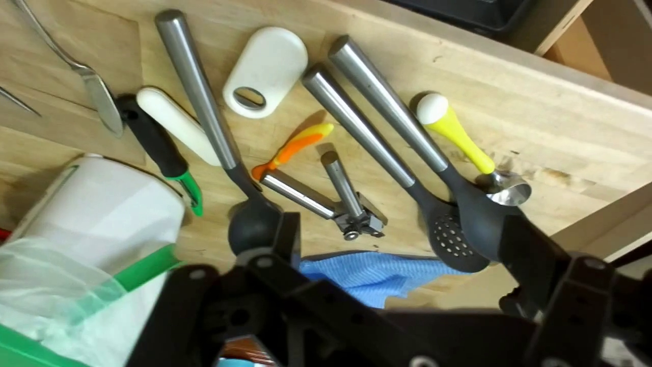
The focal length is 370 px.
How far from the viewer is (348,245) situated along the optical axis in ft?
1.921

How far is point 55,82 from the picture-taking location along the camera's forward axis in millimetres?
357

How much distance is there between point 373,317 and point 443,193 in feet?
1.247

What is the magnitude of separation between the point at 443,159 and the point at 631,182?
0.212 metres

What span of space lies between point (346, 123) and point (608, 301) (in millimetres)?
258

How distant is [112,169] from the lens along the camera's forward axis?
1.485 ft

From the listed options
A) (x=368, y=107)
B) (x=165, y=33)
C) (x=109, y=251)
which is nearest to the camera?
(x=165, y=33)

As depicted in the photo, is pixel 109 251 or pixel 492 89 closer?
pixel 492 89

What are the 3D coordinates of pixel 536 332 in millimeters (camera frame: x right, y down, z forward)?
(44, 31, 78)

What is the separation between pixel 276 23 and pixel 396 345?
26.6 cm

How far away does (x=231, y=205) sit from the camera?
522 millimetres

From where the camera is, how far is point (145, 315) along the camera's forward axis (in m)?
0.416

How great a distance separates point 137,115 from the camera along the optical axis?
1.234 ft

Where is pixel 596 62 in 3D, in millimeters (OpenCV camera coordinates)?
(282, -129, 393)

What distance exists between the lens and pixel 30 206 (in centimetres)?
59.2

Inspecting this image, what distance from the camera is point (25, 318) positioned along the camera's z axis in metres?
0.328

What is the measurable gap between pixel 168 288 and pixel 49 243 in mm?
381

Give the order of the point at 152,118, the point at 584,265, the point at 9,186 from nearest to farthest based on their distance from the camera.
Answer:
the point at 584,265 → the point at 152,118 → the point at 9,186

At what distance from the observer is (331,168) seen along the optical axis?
0.375 meters

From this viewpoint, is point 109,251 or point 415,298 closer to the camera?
point 109,251

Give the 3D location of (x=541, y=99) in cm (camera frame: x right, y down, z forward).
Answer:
(18.0, -7.3, 31.5)

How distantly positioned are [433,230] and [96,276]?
0.374 metres

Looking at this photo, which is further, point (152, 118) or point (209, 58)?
point (152, 118)
